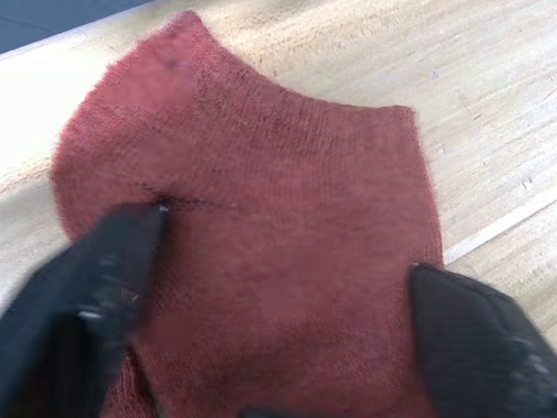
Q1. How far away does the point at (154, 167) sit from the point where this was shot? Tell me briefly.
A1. The point at (154, 167) appears at a camera distance of 0.100 m.

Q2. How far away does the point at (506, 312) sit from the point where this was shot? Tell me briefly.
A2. The point at (506, 312) appears at a camera distance of 0.078 m.

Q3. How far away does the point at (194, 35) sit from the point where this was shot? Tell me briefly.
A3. The point at (194, 35) appears at a camera distance of 0.114 m.

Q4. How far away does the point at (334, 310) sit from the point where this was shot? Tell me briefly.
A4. The point at (334, 310) appears at a camera distance of 0.099 m.

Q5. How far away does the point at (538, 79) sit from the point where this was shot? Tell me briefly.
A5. The point at (538, 79) appears at a camera distance of 0.144 m.

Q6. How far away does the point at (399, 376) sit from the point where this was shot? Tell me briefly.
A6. The point at (399, 376) appears at a camera distance of 0.097 m.

